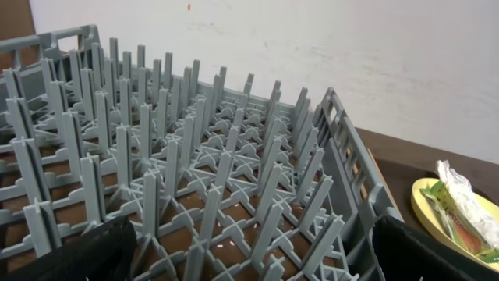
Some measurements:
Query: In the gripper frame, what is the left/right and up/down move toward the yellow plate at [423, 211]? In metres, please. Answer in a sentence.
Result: To center the yellow plate at [423, 211] on the tool axis, the gripper moves 0.252 m right and 0.181 m down.
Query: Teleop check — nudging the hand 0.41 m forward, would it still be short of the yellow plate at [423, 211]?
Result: No.
